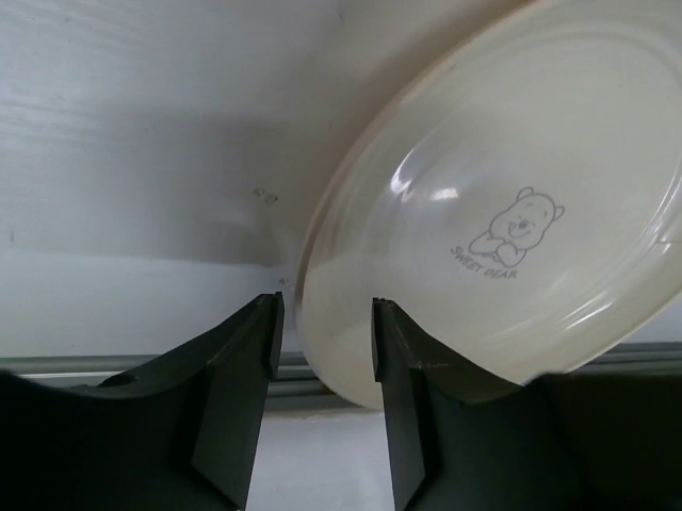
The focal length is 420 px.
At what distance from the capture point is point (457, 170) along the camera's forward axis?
0.152 meters

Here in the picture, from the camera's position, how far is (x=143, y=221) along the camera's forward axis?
0.444 ft

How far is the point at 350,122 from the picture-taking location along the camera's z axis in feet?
0.429

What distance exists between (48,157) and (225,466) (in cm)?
9.6

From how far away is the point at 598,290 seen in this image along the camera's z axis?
0.736 feet

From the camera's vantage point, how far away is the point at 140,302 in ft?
0.514

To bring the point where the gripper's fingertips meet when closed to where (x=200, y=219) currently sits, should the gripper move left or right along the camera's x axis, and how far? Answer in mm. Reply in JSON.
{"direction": "left", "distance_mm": 41}

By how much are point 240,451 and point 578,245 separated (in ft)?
0.585

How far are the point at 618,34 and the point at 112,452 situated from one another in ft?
0.568

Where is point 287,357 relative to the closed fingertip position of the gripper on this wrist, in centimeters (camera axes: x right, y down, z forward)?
(-2.0, 3.0, 5.1)

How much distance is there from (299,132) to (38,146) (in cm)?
7.2

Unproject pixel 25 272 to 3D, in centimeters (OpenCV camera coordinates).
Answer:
(-10.4, 0.4, 13.6)

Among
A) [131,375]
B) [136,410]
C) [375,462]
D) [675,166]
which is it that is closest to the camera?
[136,410]

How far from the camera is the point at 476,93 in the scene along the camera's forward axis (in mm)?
134

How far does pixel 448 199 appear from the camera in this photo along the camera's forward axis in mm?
160

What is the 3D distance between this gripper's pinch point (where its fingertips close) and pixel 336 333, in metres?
0.041

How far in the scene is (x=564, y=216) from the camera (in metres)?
0.183

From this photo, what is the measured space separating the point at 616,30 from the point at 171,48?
135mm

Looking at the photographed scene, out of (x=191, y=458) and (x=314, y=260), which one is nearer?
(x=191, y=458)

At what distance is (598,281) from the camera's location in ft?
0.726

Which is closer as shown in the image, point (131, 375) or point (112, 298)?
point (131, 375)

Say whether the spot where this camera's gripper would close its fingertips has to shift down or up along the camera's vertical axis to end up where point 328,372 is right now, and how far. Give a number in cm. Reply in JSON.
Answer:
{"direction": "down", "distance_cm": 3.1}

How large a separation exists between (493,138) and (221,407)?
4.88 inches

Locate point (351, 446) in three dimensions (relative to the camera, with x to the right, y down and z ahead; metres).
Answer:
(0.006, 0.119, 0.265)

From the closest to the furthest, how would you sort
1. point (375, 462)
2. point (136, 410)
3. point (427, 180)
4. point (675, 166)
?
1. point (136, 410)
2. point (427, 180)
3. point (675, 166)
4. point (375, 462)

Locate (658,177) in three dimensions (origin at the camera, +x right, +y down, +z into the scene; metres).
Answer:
(0.140, -0.036, 0.183)
